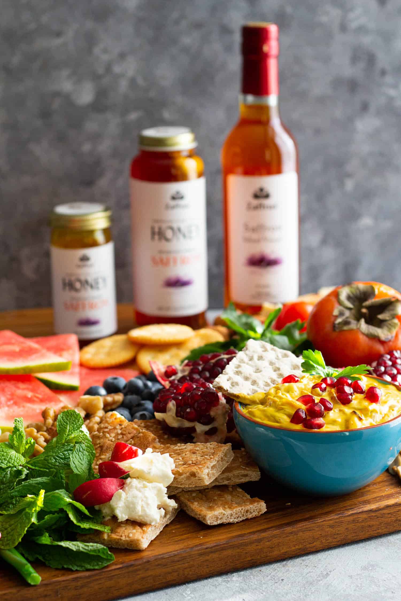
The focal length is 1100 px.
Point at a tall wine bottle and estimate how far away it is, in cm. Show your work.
Pixel: (260, 184)
Edge pixels: (258, 311), (260, 23)
Span in the image = √((260 - 258)² + (311 - 23)²) = 288 px
True span ≈ 25.0 cm
Depth = focal length · true span / span in the image = 1100 · 25.0 / 288 = 95.5 cm
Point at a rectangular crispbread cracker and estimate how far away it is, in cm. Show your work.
Pixel: (129, 532)
Edge pixels: (80, 539), (178, 511)
Span in the image = √((178 - 80)² + (539 - 511)²) = 102 px
True span ≈ 6.2 cm
Depth = focal length · true span / span in the image = 1100 · 6.2 / 102 = 66.9 cm
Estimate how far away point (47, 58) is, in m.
1.003
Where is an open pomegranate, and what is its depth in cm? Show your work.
Pixel: (195, 398)
Edge pixels: (187, 362), (203, 441)
Span in the image = √((203 - 187)² + (441 - 362)²) = 81 px
True span ≈ 5.5 cm
Depth = focal length · true span / span in the image = 1100 · 5.5 / 81 = 74.7 cm
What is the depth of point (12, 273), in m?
1.064
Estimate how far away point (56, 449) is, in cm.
68.6
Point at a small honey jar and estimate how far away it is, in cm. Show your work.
Pixel: (83, 270)
Edge pixels: (78, 202), (87, 339)
Span in the image = √((87 - 78)² + (339 - 202)²) = 137 px
True span ≈ 11.8 cm
Depth = focal length · true span / span in the image = 1100 · 11.8 / 137 = 94.7 cm
